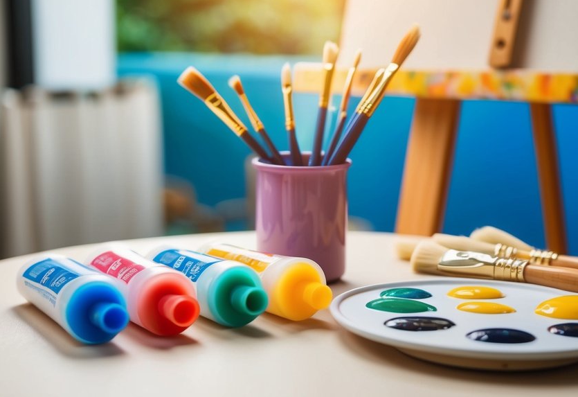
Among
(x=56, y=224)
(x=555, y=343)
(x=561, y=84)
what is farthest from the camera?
(x=56, y=224)

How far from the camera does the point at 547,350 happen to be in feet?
1.47

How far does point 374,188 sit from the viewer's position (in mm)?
1988

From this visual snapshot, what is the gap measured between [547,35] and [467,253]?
36cm

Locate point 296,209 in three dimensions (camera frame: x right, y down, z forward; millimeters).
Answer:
(7, 10, 681)

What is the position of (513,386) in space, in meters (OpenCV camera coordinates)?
(0.13, 0.11, 0.45)

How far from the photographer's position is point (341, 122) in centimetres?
72

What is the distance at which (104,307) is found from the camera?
1.73 feet

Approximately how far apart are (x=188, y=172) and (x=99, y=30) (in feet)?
2.18

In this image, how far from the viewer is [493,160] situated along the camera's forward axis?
160 centimetres

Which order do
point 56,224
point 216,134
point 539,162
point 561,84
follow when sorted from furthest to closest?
point 216,134 > point 56,224 > point 539,162 > point 561,84

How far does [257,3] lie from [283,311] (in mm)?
7208

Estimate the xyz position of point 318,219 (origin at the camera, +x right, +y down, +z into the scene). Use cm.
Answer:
(3, 2, 68)

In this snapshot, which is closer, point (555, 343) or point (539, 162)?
point (555, 343)

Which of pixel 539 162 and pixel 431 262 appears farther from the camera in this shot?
pixel 539 162

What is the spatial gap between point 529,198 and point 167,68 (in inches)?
68.3

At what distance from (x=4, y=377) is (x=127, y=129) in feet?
5.59

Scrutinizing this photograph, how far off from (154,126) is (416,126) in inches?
51.6

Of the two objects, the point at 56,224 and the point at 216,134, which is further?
the point at 216,134

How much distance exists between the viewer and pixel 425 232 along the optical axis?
1.05m

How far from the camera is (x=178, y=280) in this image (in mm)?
561

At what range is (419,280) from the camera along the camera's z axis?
2.13 feet

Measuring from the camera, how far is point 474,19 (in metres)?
0.97
